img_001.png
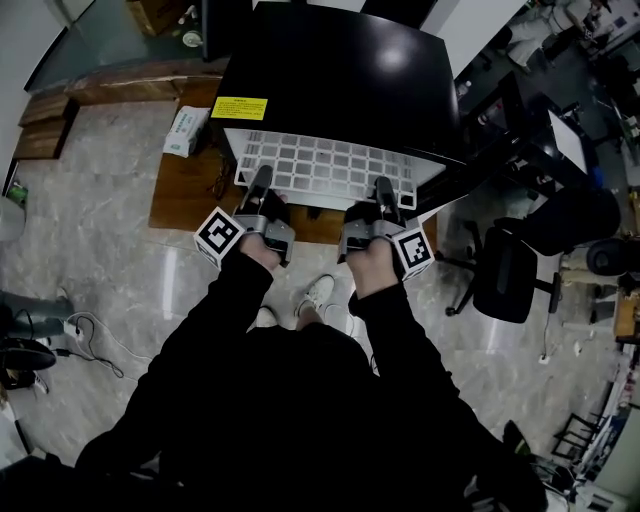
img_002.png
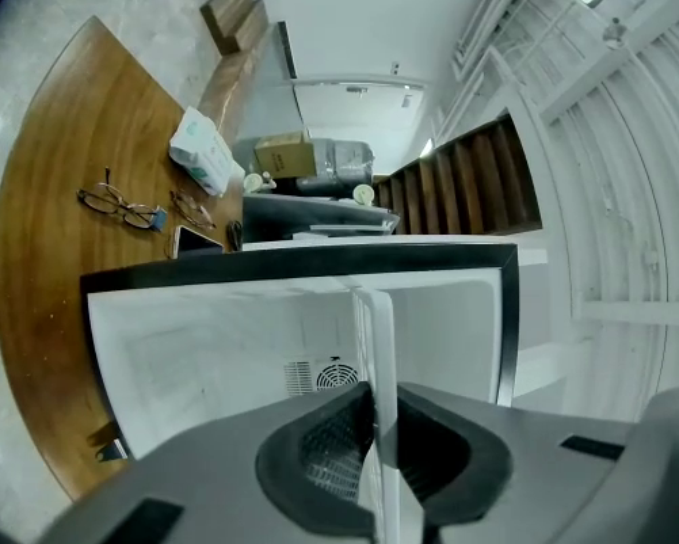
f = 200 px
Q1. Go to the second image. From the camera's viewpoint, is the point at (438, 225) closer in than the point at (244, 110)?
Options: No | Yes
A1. No

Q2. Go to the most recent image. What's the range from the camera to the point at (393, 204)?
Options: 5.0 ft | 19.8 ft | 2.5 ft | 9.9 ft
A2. 9.9 ft

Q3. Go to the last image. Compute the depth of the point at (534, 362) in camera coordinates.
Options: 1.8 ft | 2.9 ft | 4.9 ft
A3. 2.9 ft

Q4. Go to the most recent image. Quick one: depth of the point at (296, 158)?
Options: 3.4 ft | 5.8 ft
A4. 5.8 ft

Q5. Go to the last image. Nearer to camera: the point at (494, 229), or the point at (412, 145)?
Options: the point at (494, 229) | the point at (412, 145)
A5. the point at (494, 229)

